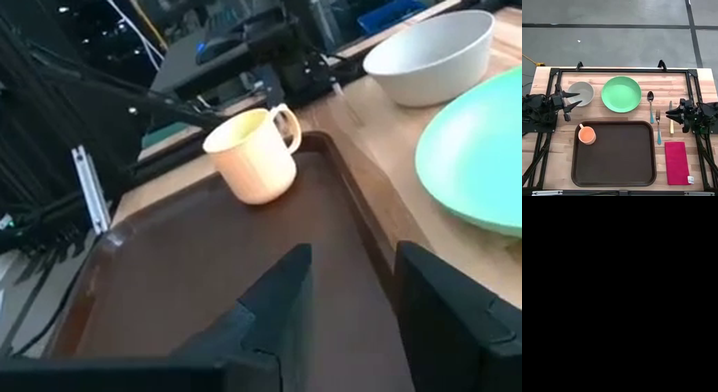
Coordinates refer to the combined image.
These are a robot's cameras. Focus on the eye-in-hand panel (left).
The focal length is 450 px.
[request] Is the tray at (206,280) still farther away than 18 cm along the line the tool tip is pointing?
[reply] yes
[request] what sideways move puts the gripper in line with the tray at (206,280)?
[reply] left 11.7 cm
